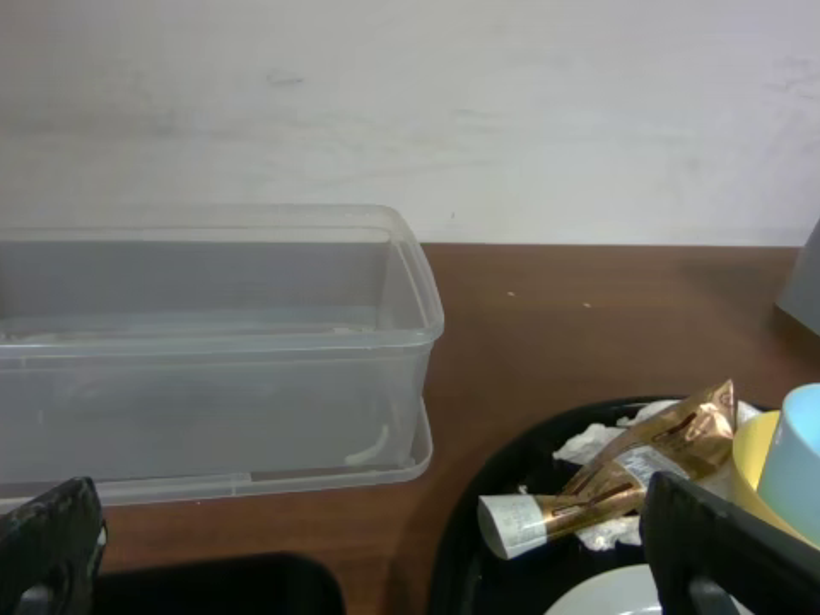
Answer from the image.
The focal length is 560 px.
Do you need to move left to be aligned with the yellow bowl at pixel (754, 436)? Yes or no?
no
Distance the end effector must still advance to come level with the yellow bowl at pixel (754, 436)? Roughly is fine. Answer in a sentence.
The axial distance from the jaws to the yellow bowl at pixel (754, 436) is 17 cm.
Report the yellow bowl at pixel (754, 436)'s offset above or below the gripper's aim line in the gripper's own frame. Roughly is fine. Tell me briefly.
You'd move 12 cm down.
